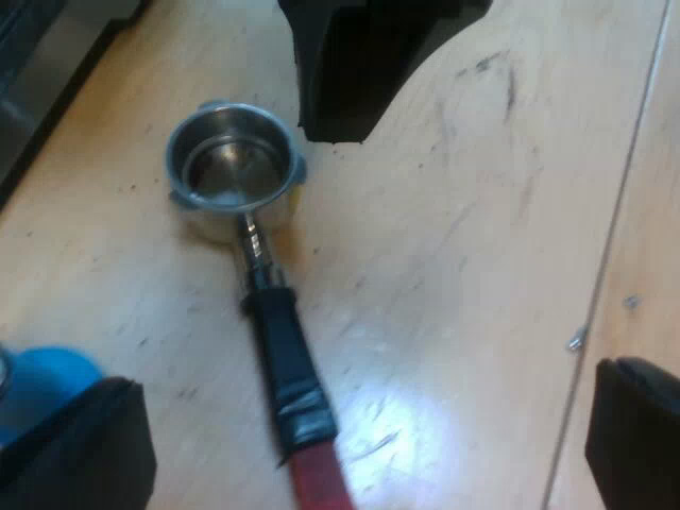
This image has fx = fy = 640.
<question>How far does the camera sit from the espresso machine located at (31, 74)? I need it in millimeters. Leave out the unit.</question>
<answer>293</answer>
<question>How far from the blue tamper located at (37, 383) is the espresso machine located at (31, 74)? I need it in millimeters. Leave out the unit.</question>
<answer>144</answer>
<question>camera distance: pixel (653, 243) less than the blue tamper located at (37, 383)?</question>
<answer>no</answer>
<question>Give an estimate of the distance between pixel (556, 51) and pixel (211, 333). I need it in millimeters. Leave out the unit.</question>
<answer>251</answer>
